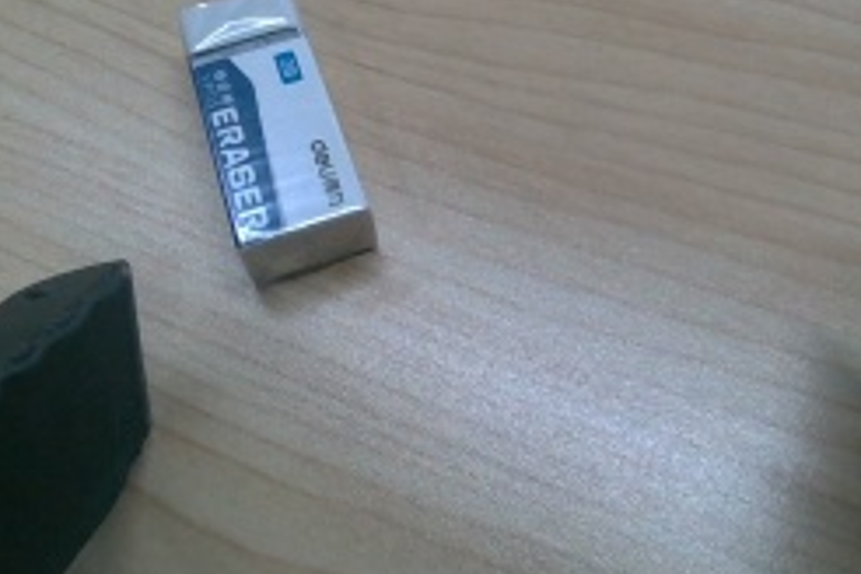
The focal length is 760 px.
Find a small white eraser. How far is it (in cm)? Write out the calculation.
Pixel: (274, 131)
Opposite edges: (211, 151), (334, 110)
Span in the image = sqrt((334 - 211)**2 + (151 - 110)**2) = 130 px
Real span ~ 1.7 cm
Depth = focal length * real span / span in the image = 760 * 1.7 / 130 = 9.9 cm
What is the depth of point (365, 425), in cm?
9.7
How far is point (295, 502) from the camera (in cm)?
9.3
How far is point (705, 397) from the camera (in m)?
0.099
